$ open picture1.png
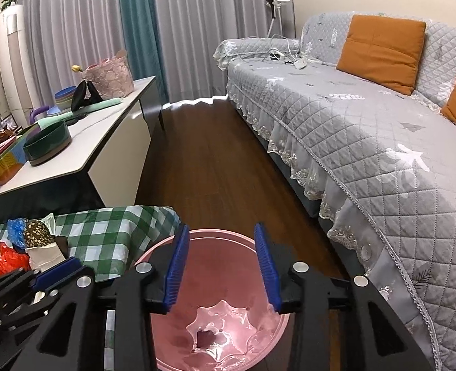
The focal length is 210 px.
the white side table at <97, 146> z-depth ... 372 mm
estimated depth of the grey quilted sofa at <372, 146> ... 303 mm
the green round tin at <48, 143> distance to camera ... 339 mm
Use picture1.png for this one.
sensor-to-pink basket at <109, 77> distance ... 665 mm
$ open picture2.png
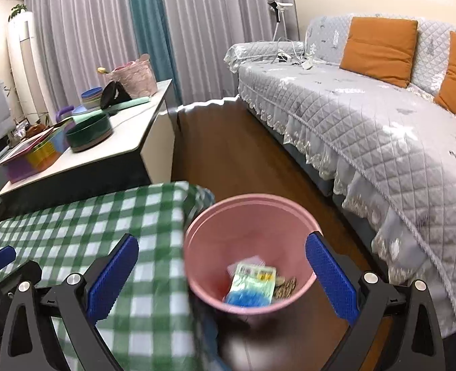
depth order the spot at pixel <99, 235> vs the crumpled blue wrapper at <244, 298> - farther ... the crumpled blue wrapper at <244, 298>
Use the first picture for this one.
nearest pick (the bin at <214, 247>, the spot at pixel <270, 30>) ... the bin at <214, 247>
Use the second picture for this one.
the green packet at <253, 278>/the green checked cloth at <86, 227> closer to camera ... the green checked cloth
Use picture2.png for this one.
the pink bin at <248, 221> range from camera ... 455 mm
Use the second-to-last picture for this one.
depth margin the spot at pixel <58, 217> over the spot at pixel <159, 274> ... 263 mm
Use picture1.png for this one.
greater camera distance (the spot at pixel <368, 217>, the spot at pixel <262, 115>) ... the spot at pixel <262, 115>
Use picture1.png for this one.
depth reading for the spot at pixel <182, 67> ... 1745 mm
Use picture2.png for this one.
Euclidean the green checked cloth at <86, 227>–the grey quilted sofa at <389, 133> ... 682 mm
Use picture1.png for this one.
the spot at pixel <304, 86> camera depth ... 575 mm
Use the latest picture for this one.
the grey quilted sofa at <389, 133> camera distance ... 333 mm
